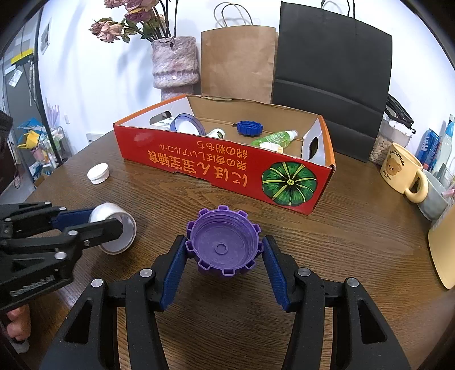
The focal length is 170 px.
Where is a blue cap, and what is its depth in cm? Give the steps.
Location: (245, 127)
Edges: (236, 127), (262, 129)
Apparent span = sqrt((262 - 236)^2 + (129 - 127)^2) = 26 px
True span ≈ 5.2 cm
Depth = focal length * true span / apparent span = 170 * 5.2 / 26 = 34.0 cm
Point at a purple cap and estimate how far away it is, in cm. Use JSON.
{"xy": [225, 244], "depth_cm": 11.7}
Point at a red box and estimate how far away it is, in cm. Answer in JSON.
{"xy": [291, 180], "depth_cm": 16.8}
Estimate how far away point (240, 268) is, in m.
0.098
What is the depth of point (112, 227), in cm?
12.1
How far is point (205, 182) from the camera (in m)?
0.231
